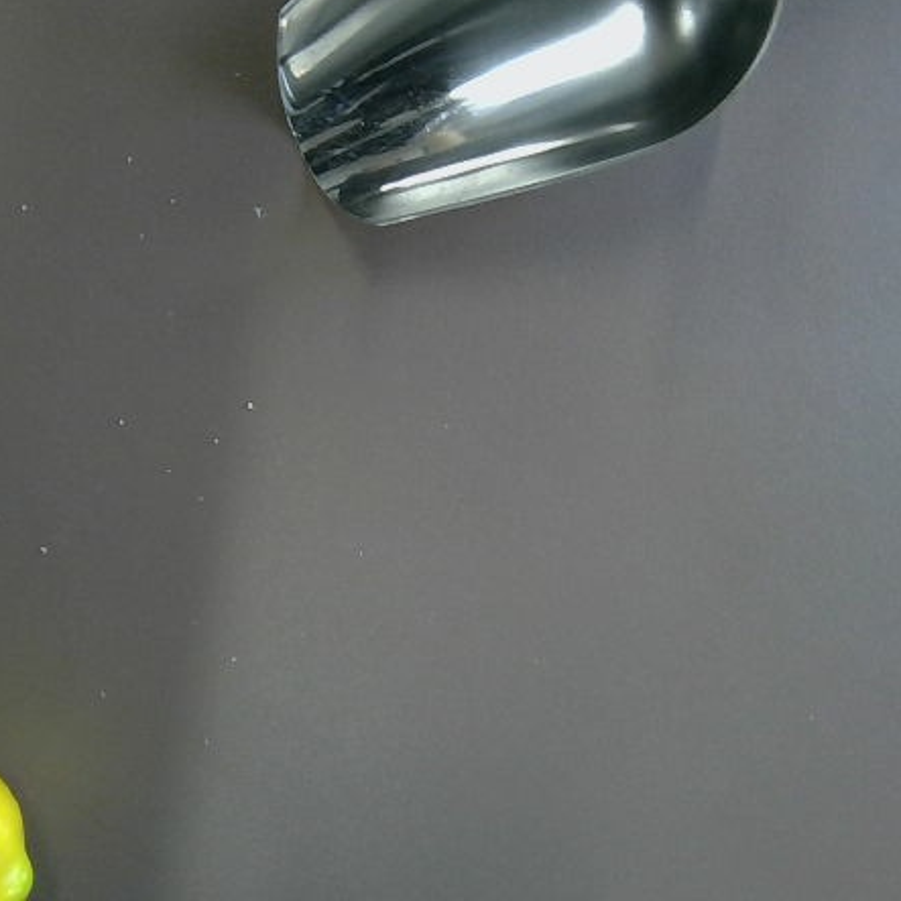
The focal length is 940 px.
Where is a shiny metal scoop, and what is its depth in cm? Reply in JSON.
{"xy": [527, 55], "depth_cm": 27.4}
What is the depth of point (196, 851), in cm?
32.9
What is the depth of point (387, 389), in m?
0.31
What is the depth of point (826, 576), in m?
0.32
